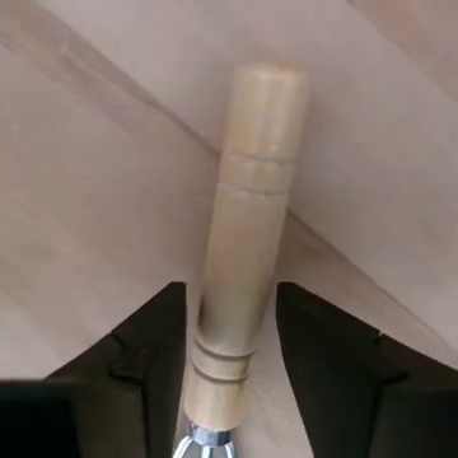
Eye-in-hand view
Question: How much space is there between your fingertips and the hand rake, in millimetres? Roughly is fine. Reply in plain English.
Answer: I'd put it at 21 mm.

